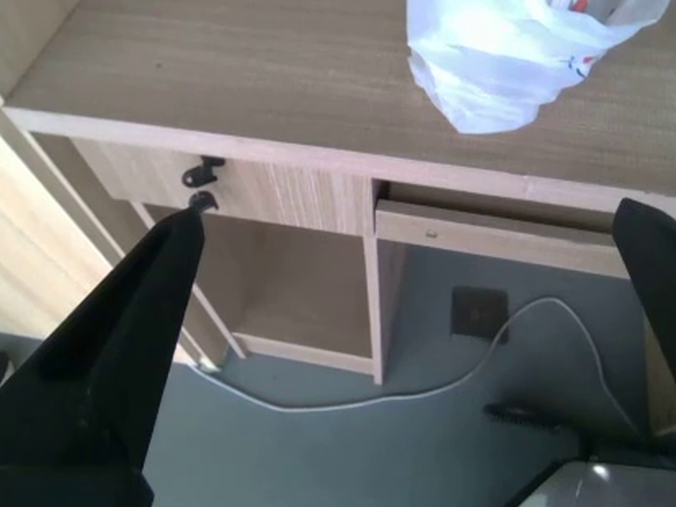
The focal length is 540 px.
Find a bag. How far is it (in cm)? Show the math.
Location: (503, 49)
Edges: (409, 37), (631, 37)
Size in pixels = 631 - 409 = 222 px
Real size ≈ 15.1 cm
Distance = focal length × real size / size in pixels = 540 × 15.1 / 222 = 36.7 cm
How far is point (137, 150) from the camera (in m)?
0.50
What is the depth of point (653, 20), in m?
0.40
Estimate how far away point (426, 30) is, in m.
0.37
